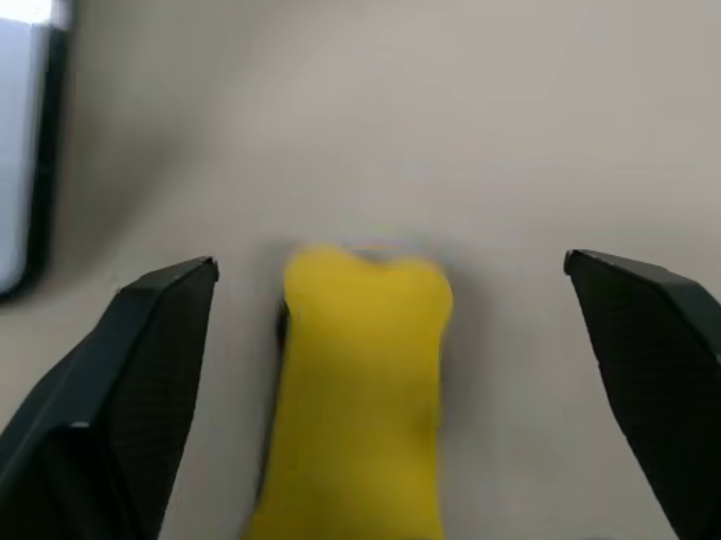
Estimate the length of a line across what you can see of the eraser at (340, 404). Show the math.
Actual span ≈ 3.6 cm
Endpoints: (274, 402), (441, 408)
Apparent span = √((441 − 274)² + (408 − 402)²) = 167 px
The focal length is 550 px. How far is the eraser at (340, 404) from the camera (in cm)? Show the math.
Depth = focal length × actual span / apparent span = 550 × 3.6 / 167 = 11.9 cm
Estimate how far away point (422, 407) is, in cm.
11.3
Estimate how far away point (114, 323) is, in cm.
7.1
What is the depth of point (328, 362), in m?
0.112
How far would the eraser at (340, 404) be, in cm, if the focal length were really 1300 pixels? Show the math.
Depth = focal length × actual span / apparent span = 1300 × 3.6 / 167 = 28.0 cm
